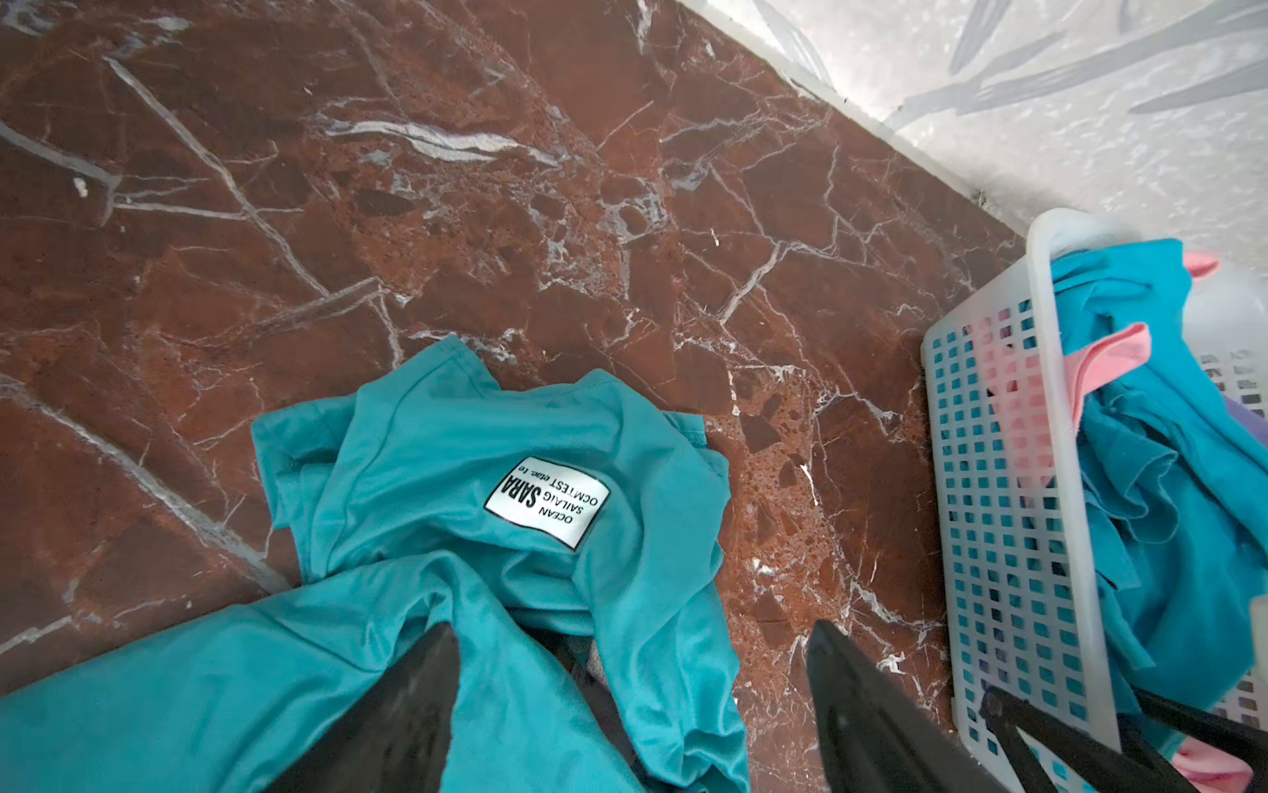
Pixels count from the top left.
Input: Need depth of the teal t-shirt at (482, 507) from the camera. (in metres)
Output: Estimated at 0.201 m.
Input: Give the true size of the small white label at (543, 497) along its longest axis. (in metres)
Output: It comes to about 0.045 m.
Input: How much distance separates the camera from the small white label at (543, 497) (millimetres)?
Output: The depth is 202 mm.
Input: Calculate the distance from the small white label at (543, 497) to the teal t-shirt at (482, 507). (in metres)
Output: Close to 0.028 m.
